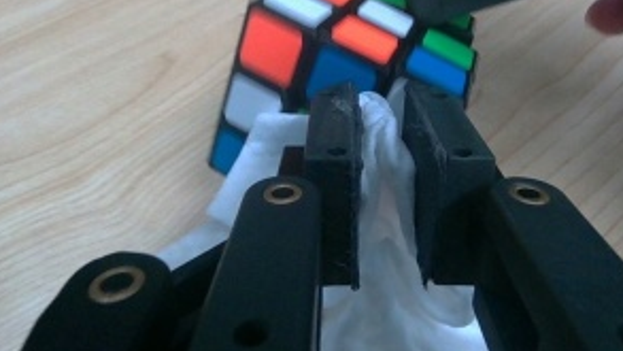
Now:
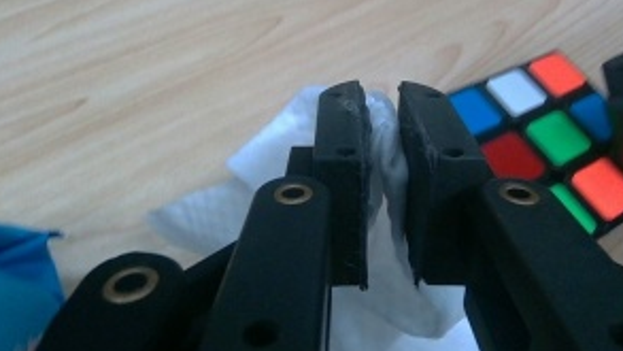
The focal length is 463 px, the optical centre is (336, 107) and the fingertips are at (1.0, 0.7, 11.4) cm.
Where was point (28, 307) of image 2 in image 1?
out of view
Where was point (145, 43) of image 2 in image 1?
out of view
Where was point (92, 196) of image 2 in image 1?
out of view
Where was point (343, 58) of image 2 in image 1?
out of view
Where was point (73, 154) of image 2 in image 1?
out of view
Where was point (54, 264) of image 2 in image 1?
out of view
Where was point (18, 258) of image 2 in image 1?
out of view
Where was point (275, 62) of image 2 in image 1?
[142, 1]
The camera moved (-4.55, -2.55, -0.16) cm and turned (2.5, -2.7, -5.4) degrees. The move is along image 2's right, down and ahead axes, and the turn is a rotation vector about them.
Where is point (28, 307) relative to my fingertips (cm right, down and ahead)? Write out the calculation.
Same point in image 1: out of view, so can't triangulate
Estimated depth ≈ 11.8 cm
Right of the camera = (x - centre x) * depth / focal length = (28 - 336) * 11.8 / 463 = -7.8 cm
Down from the camera = (y - centre y) * depth / focal length = (307 - 107) * 11.8 / 463 = 5.1 cm
Offset = (right, down, depth) - fingertips = (-7.8, 5.1, 11.8) - (1.0, 0.7, 11.4) = (-8.8, 4.4, 0.4) cm
Between the fingers? no
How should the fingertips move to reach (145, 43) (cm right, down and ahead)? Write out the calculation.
Same point in image 1: out of view, so can't triangulate
Estimated depth ≈ 21.8 cm
Right of the camera = (x - centre x) * depth / focal length = (145 - 336) * 21.8 / 463 = -9.0 cm
Down from the camera = (y - centre y) * depth / focal length = (43 - 107) * 21.8 / 463 = -3.0 cm
Offset = (right, down, depth) - fingertips = (-9.0, -3.0, 21.8) - (1.0, 0.7, 11.4) = (-10.0, -3.7, 10.4) cm
Between the fingers? no
